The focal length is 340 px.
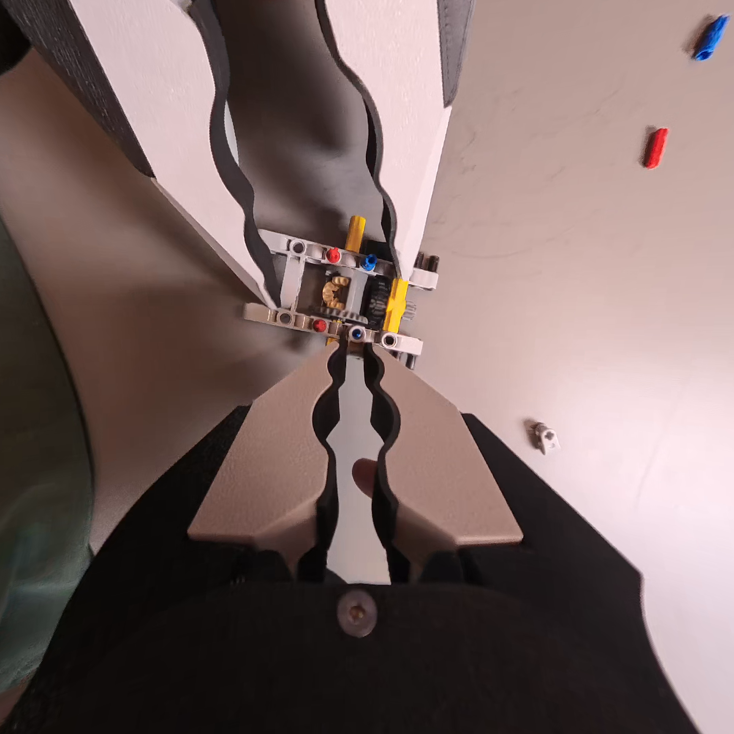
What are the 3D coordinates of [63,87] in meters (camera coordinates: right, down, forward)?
(-0.147, -0.134, 0.164)

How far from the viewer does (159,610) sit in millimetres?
52

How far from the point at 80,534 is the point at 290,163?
0.808 feet

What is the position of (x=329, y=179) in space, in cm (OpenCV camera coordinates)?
(-1.9, -9.1, 16.8)

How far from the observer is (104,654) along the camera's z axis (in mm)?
47

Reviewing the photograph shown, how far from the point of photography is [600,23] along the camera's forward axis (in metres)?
0.155

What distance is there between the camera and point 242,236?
11.5cm

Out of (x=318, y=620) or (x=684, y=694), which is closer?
(x=318, y=620)

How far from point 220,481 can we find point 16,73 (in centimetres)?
23.3

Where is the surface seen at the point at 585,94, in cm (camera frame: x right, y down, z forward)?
(9.8, -12.3, 16.0)

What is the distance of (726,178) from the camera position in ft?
0.535

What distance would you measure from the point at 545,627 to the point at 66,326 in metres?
0.239

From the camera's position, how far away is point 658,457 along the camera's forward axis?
0.184 metres

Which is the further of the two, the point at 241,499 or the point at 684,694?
the point at 684,694

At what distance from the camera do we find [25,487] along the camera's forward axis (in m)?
0.164

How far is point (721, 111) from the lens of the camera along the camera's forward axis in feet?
0.522

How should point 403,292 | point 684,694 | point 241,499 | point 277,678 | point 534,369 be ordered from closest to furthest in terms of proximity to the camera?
point 277,678
point 241,499
point 403,292
point 534,369
point 684,694

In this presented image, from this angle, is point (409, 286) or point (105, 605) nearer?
point (105, 605)

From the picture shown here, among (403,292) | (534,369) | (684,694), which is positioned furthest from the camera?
(684,694)

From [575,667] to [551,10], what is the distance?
23.1cm

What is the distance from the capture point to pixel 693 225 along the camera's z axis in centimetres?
16.7

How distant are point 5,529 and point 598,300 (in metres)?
0.322
